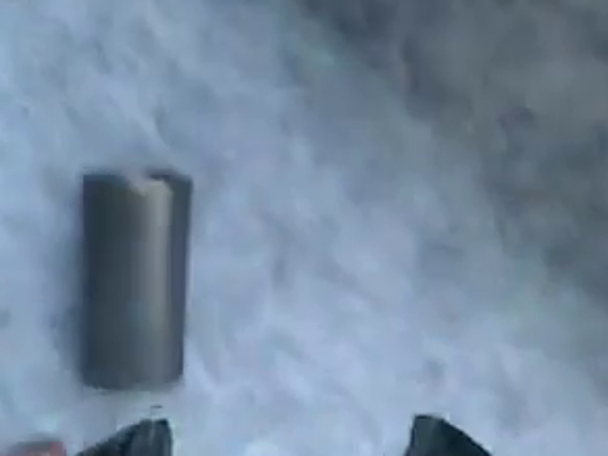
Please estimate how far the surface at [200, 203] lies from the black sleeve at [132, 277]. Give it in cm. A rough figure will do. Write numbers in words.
two centimetres
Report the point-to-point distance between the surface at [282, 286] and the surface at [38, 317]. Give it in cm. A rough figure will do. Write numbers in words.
four centimetres
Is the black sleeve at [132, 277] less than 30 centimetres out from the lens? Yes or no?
yes
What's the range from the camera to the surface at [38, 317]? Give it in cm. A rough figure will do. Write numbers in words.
seventeen centimetres
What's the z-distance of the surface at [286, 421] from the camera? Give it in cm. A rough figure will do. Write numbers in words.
seventeen centimetres
